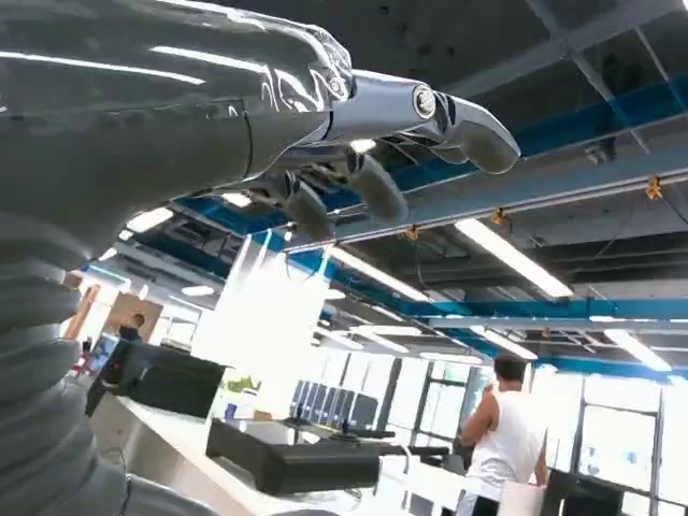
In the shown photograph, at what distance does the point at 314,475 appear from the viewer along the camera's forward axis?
1.381 ft

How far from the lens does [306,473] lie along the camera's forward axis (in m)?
0.42

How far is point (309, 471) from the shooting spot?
1.373 feet

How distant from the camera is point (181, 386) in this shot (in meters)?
1.00
